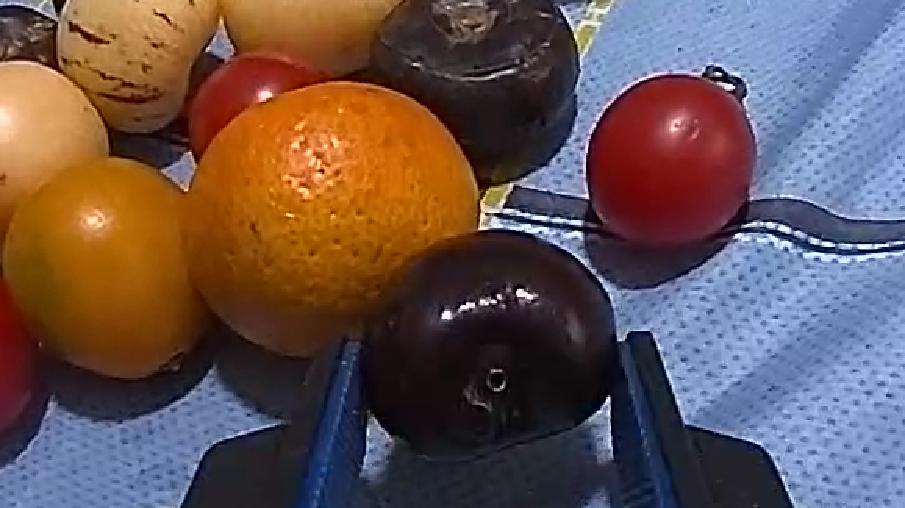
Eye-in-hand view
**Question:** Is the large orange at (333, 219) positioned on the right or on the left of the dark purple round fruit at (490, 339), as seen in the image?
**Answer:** left

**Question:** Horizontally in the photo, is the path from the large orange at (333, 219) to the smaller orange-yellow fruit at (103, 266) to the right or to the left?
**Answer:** left

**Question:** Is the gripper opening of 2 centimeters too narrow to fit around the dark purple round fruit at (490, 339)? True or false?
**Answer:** true

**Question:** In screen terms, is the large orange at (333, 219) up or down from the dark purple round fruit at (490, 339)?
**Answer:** up

